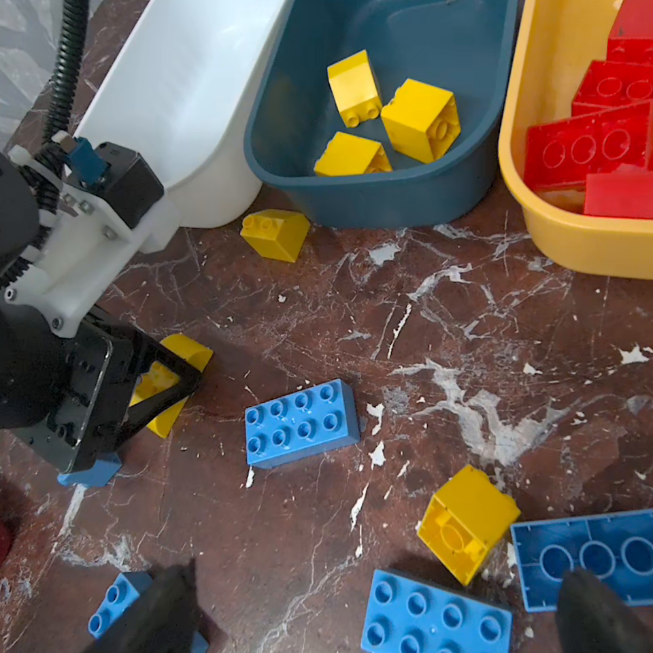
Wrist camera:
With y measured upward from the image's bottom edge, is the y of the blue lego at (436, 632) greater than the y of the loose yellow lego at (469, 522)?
no
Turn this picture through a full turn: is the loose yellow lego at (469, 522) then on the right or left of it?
right
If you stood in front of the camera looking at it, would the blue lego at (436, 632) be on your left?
yes
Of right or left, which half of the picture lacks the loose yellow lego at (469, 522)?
left
